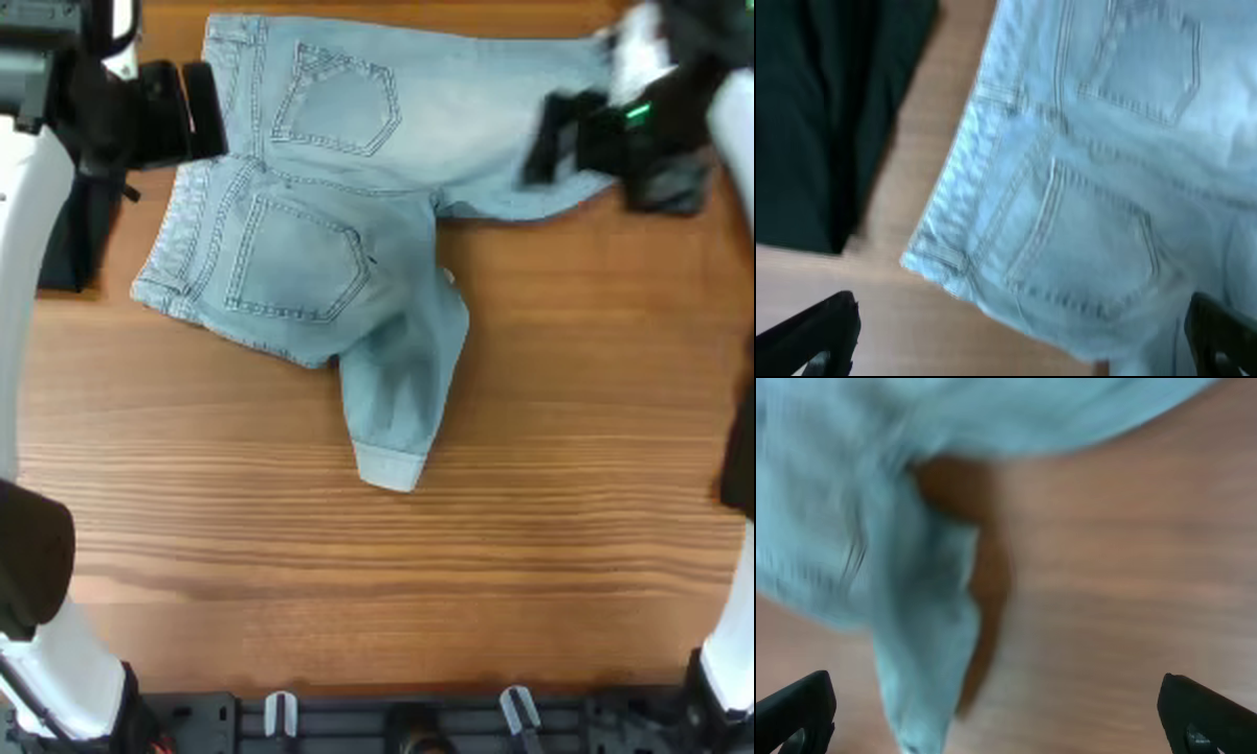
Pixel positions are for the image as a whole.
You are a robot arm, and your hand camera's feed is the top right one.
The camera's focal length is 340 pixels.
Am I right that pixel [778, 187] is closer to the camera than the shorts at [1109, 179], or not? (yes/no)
Yes
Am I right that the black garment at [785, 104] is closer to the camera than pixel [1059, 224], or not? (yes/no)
Yes
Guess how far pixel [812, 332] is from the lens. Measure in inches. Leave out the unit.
3.0
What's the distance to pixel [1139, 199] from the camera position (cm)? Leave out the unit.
33.7
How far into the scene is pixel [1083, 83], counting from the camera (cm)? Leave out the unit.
33.1
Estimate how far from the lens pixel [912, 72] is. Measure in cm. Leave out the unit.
31.6
